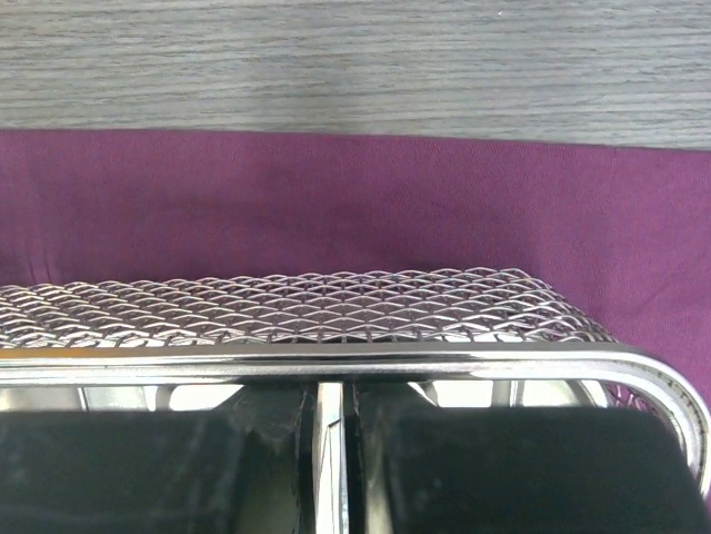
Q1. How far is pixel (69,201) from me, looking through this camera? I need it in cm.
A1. Pixel (69,201) sits about 14cm away.

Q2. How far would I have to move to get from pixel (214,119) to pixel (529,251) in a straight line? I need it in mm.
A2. Straight line: 103mm.

